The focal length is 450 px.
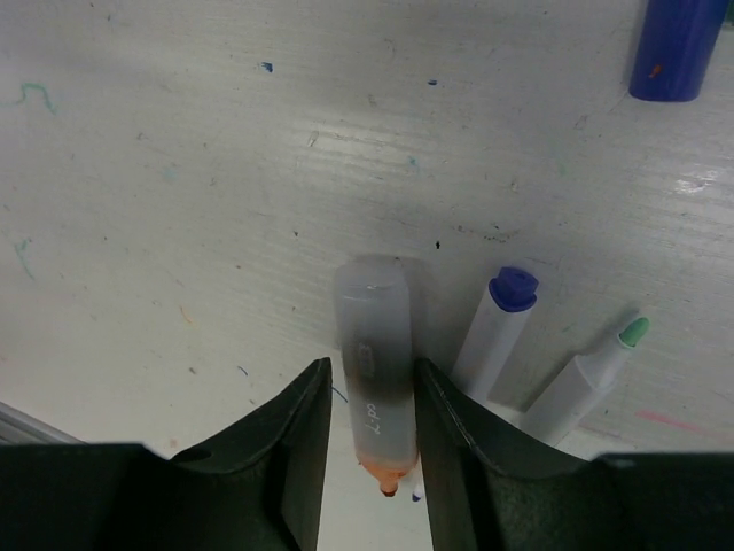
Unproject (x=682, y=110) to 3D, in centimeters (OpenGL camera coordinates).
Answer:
(6.2, 3.5, -9.0)

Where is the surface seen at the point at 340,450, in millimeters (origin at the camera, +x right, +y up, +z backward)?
(-15, -71, -191)

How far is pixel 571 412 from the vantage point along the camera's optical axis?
4.92 inches

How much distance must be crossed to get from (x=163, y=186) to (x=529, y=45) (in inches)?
4.85

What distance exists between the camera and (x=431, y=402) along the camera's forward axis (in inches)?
4.47

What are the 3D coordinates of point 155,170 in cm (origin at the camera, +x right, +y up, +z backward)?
(-7.5, 3.8, -15.3)

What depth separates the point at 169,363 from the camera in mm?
209

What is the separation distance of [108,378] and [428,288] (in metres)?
0.196

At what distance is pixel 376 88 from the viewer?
11.2 centimetres

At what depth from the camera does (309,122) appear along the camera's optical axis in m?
0.123

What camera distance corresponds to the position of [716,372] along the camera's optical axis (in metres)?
0.114

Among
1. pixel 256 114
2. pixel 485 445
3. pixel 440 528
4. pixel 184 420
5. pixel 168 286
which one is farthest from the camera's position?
pixel 184 420

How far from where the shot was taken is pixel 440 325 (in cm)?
13.9

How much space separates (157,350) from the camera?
0.680 ft

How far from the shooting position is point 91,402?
26.2cm

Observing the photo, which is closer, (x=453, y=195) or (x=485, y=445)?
(x=485, y=445)

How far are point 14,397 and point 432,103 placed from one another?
348 millimetres

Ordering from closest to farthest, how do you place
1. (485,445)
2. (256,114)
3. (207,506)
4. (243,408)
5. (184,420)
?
(207,506), (485,445), (256,114), (243,408), (184,420)

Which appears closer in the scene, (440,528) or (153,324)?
(440,528)

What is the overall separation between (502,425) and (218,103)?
115mm

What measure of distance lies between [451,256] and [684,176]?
0.186 feet

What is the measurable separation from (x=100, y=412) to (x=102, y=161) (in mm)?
172

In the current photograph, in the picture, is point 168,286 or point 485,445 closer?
point 485,445
